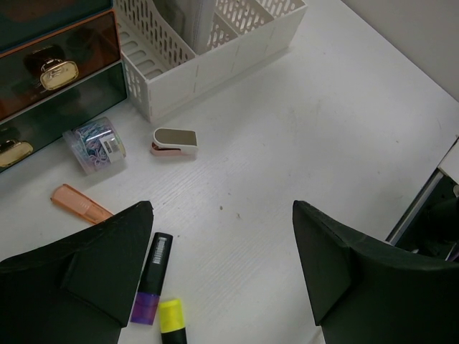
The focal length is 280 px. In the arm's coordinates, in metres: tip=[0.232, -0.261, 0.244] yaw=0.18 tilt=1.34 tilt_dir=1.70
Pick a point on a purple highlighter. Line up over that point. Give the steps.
Purple highlighter: at (152, 279)
Spot straight below the gripper: (188, 265)
Offset right in the image ≈ -0.043 m
Offset up in the image ≈ -0.019 m
Image right, in the arm's axes = (cos(yaw), sin(yaw)) = (cos(0.18), sin(0.18)) = (0.984, 0.179)
Image up, in the arm's axes = (-sin(yaw), cos(yaw)) = (-0.179, 0.984)
Move = offset right * image right + offset up * image up = -0.043 * (0.984, 0.179) + (-0.019) * (-0.179, 0.984) = (-0.039, -0.026) m
Target = tip + move = (0.232, -0.261) + (-0.039, -0.026) = (0.193, -0.287) m
Distance to move = sqrt((-0.039)^2 + (-0.026)^2) = 0.047 m
Lined up already (within 0.02 m)? 0.047 >= 0.02, so no
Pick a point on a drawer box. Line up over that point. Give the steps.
Drawer box: at (39, 69)
Spot straight below the gripper: (188, 265)
Offset right in the image ≈ -0.169 m
Offset up in the image ≈ 0.167 m
Image right, in the arm's axes = (cos(yaw), sin(yaw)) = (cos(0.18), sin(0.18)) = (0.984, 0.179)
Image up, in the arm's axes = (-sin(yaw), cos(yaw)) = (-0.179, 0.984)
Move = offset right * image right + offset up * image up = -0.169 * (0.984, 0.179) + 0.167 * (-0.179, 0.984) = (-0.196, 0.134) m
Target = tip + move = (0.232, -0.261) + (-0.196, 0.134) = (0.036, -0.127) m
Distance to move = sqrt((-0.196)^2 + 0.134^2) = 0.237 m
Lined up already (within 0.02 m)? 0.237 >= 0.02, so no
